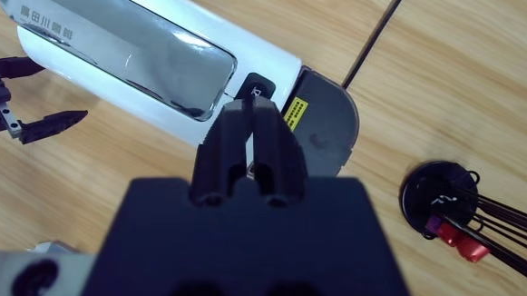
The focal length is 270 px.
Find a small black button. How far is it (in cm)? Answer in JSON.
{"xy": [257, 85], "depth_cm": 17.3}
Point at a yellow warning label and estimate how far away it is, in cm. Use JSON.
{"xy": [295, 113], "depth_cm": 22.6}
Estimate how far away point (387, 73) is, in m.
0.39
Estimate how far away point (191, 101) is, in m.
0.18
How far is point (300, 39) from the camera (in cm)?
38.8
